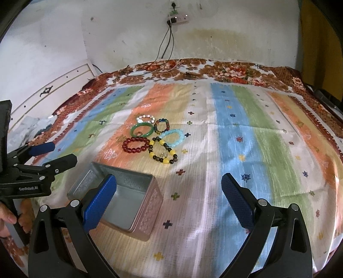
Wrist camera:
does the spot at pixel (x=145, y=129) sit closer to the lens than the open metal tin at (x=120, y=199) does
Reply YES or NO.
NO.
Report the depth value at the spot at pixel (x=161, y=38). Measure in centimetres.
83.2 centimetres.
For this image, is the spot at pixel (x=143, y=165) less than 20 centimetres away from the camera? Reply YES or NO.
NO.
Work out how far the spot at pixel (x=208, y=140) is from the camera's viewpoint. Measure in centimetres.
Close to 32.6 centimetres.
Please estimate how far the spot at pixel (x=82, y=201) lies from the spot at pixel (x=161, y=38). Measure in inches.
~45.5 inches
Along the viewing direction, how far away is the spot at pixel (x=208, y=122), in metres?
Estimated at 0.378 metres.
